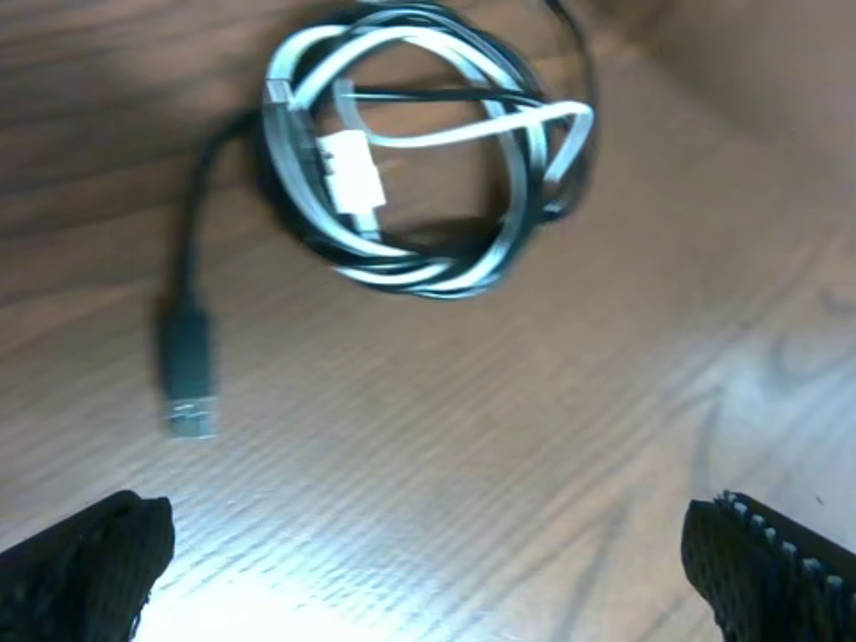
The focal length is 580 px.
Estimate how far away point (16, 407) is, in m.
0.158
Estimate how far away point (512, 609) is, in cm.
23.3
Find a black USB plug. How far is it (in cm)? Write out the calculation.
Position in the image: (184, 323)
Edges: (180, 298), (191, 437)
Apparent size = sqrt((191 - 180)**2 + (437 - 298)**2) = 139 px
True size ~ 4.3 cm
Distance = focal length * true size / apparent size = 580 * 4.3 / 139 = 17.9 cm
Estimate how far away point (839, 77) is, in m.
0.404
